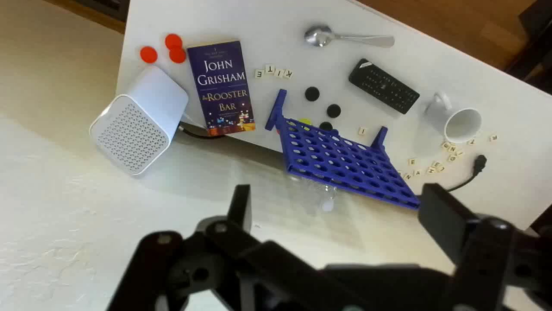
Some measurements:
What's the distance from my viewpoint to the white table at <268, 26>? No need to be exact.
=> 24 inches
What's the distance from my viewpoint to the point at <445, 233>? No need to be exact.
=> 5 inches
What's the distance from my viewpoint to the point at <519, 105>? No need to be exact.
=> 30 inches
